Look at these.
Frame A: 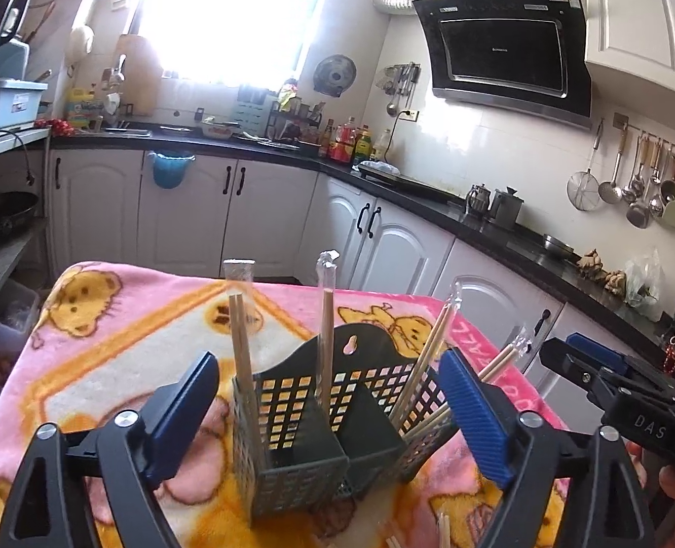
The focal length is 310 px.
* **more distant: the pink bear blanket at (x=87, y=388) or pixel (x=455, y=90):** Pixel (x=455, y=90)
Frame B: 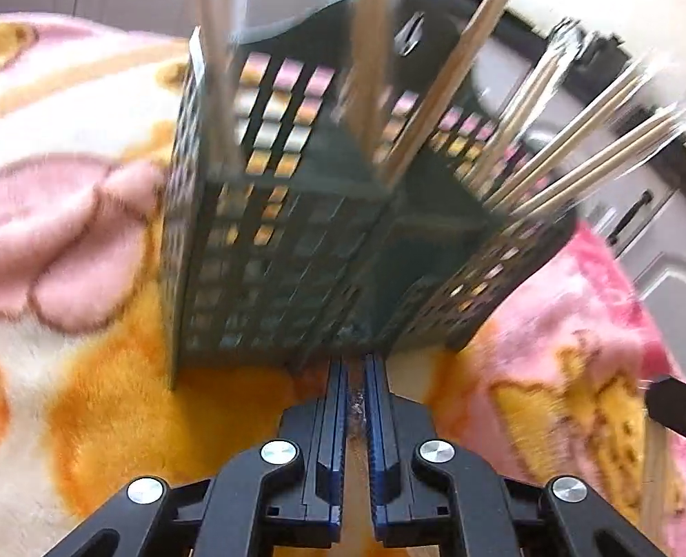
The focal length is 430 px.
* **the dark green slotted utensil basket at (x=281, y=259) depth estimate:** 13.7cm
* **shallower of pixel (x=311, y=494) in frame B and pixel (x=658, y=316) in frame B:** Pixel (x=311, y=494) in frame B
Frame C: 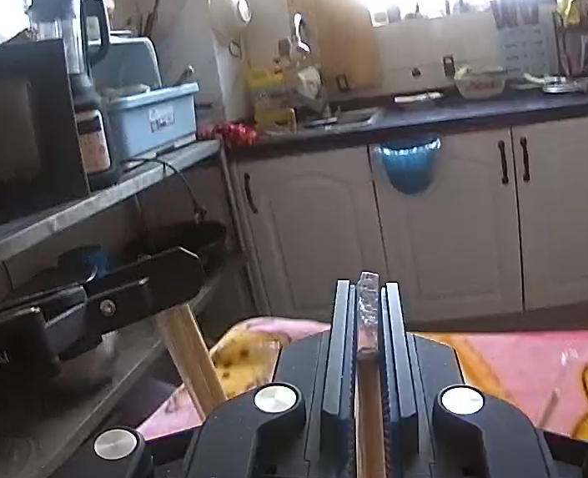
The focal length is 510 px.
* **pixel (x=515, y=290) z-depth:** 147.1cm
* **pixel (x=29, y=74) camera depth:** 67.0cm
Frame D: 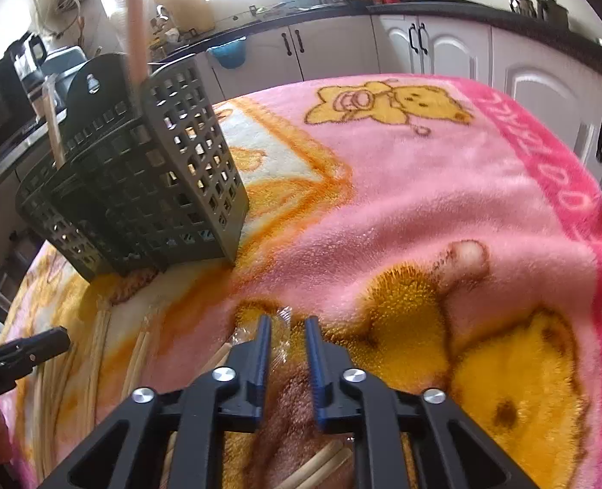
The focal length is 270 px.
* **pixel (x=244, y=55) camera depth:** 98.3cm
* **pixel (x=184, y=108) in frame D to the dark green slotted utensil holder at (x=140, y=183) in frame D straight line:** 4.7cm
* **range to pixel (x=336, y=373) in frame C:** 9.2cm
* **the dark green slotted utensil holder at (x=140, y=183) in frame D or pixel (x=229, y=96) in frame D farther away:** Pixel (x=229, y=96) in frame D
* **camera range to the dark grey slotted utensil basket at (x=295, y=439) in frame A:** 25.4cm
